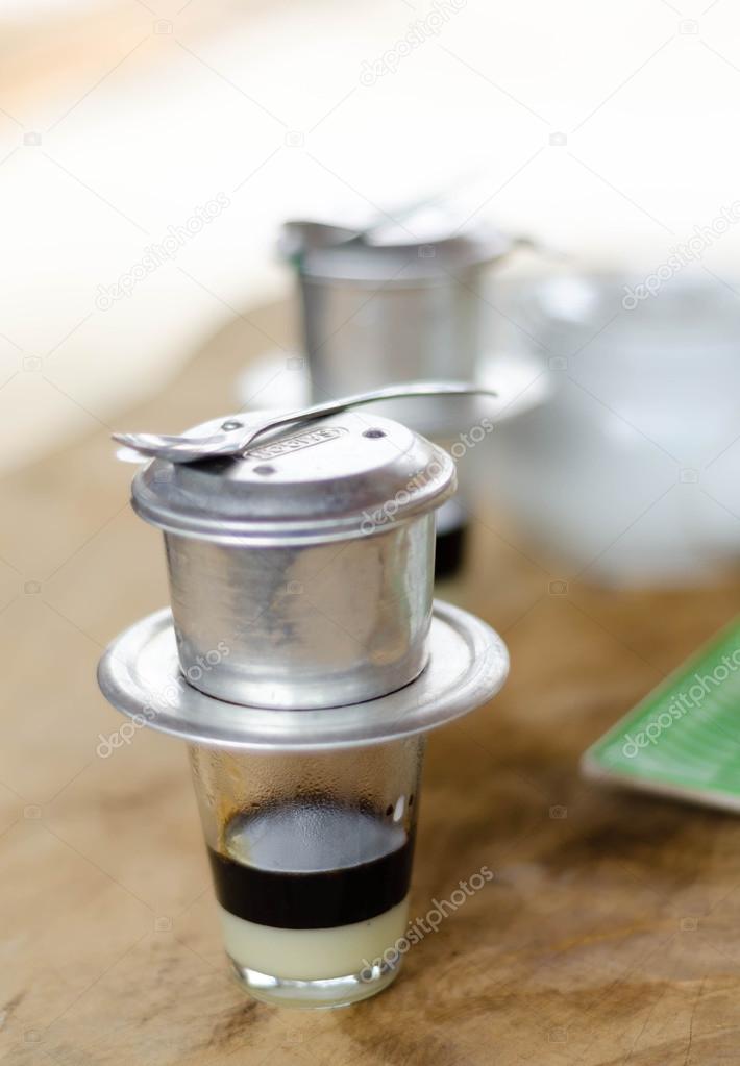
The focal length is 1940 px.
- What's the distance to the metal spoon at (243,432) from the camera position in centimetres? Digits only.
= 45.3
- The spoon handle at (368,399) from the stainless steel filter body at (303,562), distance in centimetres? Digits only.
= 5.9
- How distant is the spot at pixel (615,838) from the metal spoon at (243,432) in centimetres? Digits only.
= 17.9
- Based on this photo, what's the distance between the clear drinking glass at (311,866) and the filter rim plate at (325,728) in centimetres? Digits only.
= 4.8
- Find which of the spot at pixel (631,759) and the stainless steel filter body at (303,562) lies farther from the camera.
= spot at pixel (631,759)
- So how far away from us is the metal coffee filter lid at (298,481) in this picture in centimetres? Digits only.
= 43.1
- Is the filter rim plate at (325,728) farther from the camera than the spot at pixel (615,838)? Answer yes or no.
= No
